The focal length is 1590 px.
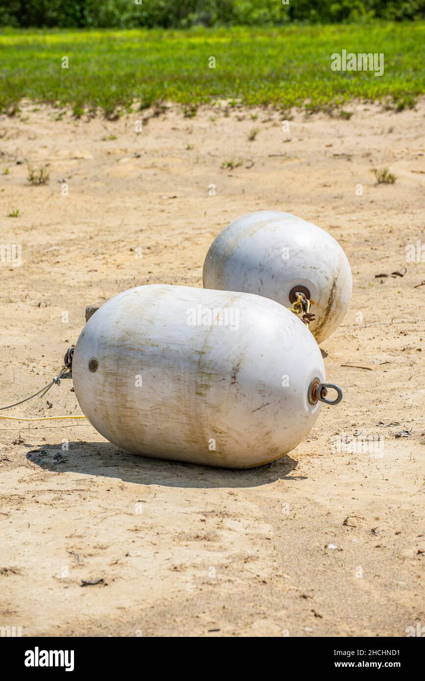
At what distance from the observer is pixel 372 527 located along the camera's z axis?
380 inches

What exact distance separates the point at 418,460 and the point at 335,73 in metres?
28.3

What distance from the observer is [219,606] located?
8125mm

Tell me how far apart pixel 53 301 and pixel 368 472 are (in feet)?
30.7

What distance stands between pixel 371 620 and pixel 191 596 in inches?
36.9

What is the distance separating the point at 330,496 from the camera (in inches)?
414

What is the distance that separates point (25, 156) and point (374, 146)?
21.6 ft

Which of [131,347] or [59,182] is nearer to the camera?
[131,347]

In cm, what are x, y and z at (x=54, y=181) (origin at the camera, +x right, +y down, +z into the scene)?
(-282, -284, 2837)

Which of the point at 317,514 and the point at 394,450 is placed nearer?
the point at 317,514

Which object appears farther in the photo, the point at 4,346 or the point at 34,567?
the point at 4,346

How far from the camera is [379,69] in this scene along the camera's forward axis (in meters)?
39.6

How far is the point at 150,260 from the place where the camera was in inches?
885

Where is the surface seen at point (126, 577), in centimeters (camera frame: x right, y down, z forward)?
(-46, 128, 855)

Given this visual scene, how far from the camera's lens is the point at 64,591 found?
8.37 meters

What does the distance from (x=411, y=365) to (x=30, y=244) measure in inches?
380

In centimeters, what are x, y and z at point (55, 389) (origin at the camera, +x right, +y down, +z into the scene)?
(-152, 47, 1537)

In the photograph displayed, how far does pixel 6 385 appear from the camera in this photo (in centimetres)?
1521

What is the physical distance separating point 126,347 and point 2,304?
928cm

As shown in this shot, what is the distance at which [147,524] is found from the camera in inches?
375

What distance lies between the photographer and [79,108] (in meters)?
33.4

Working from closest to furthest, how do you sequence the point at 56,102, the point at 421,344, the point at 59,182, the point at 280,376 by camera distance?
1. the point at 280,376
2. the point at 421,344
3. the point at 59,182
4. the point at 56,102

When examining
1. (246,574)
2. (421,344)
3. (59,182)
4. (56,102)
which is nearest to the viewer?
(246,574)
